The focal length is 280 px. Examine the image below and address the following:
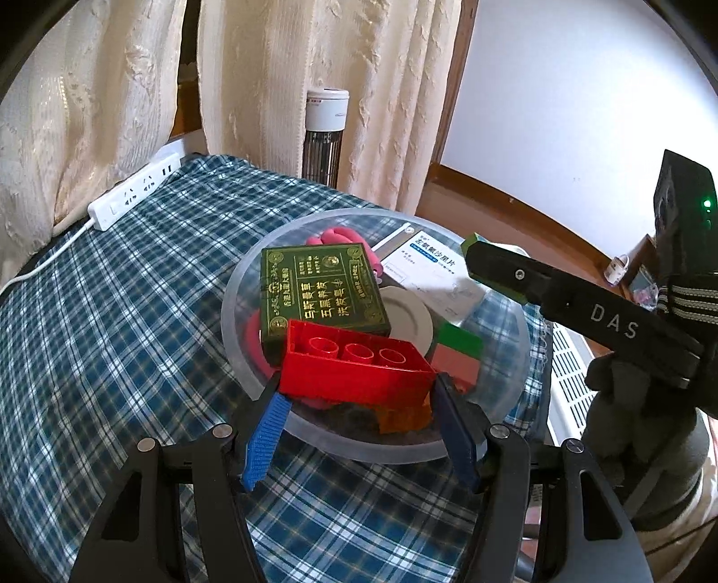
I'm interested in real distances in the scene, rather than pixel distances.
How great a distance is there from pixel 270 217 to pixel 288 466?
253 millimetres

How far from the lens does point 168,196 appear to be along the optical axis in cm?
31.0

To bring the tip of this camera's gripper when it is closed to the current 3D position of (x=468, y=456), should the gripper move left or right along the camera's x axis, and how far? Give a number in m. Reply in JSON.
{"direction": "right", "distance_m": 0.032}

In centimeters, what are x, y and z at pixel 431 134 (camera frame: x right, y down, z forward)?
(35.2, -82.6, 114.0)

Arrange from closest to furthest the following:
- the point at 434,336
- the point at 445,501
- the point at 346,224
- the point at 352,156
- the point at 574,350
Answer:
the point at 445,501, the point at 434,336, the point at 346,224, the point at 574,350, the point at 352,156

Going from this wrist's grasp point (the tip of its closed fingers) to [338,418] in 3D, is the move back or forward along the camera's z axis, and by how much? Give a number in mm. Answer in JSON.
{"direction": "forward", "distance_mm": 27}

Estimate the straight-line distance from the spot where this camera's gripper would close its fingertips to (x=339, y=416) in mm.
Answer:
46

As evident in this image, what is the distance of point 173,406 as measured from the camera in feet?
0.473

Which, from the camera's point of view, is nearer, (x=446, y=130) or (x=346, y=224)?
(x=346, y=224)

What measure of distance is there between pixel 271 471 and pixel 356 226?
0.727ft

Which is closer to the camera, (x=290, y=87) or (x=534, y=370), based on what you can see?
(x=534, y=370)

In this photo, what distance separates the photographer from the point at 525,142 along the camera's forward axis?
5.542ft

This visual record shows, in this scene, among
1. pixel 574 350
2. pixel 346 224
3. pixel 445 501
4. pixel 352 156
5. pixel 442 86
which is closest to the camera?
pixel 445 501

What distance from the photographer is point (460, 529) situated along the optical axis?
116 mm

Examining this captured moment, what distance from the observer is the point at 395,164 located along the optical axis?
3.700 ft

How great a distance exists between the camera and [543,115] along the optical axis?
4.746ft

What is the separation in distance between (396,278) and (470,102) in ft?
7.943

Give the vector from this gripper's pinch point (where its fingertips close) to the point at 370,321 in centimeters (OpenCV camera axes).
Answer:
(0.6, -2.5, 1.1)

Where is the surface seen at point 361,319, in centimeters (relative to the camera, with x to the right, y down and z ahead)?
(0.1, 0.8, 14.1)

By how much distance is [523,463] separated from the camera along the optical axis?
5.6 centimetres

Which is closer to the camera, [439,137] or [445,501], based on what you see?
[445,501]

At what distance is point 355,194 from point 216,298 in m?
0.829

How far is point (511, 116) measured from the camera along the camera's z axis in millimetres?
1611

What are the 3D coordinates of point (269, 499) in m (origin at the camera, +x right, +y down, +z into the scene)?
(-0.050, 0.110, 0.120)

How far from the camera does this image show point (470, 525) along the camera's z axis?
118 millimetres

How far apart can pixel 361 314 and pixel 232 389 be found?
3.94 inches

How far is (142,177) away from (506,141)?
2446mm
